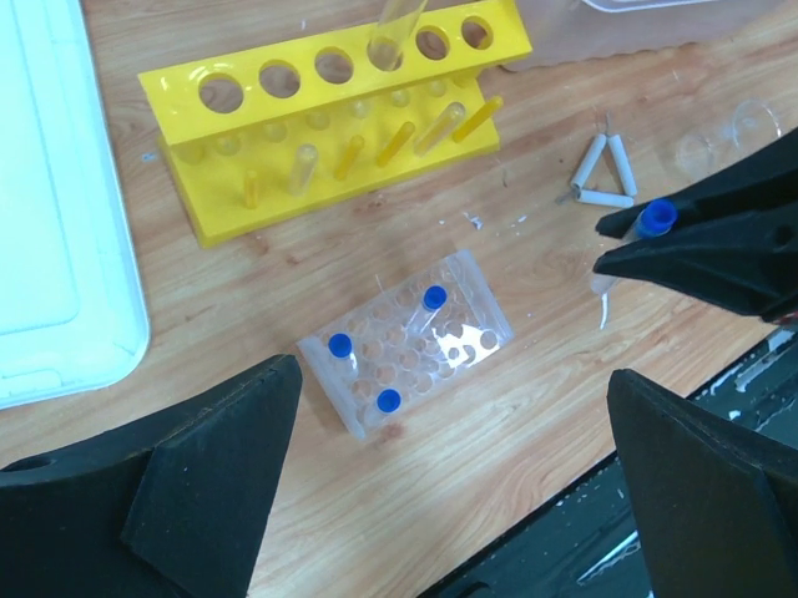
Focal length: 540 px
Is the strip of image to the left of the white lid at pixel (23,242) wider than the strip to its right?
no
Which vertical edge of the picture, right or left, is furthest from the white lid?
right
